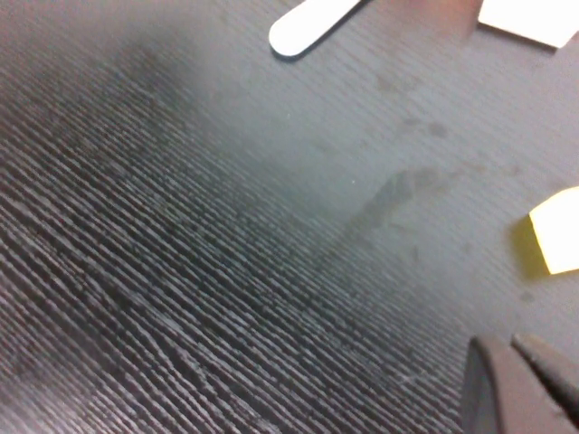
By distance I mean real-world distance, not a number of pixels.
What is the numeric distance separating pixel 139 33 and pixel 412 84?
0.159 m

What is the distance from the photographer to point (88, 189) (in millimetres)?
288

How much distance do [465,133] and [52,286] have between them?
0.235 m

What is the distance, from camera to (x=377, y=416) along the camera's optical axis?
0.274 ft

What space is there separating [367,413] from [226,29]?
0.279 metres

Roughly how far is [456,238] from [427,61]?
10.7cm

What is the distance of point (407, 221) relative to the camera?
297 mm

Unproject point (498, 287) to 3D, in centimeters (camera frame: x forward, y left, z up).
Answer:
(29.0, -11.0, -3.1)

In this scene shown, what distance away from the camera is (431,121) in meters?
0.313

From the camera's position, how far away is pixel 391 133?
309 millimetres

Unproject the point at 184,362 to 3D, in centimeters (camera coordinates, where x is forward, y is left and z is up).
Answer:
(26.6, 5.0, -6.5)

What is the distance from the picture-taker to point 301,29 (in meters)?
0.321

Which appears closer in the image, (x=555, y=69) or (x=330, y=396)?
(x=330, y=396)

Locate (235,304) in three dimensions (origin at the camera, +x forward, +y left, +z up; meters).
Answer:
(0.276, 0.026, -0.038)

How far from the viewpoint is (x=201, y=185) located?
0.292 metres

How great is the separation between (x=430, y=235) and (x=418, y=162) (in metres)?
0.042

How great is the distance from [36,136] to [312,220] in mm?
153

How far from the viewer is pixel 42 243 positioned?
278 millimetres

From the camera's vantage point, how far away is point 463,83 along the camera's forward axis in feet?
1.050
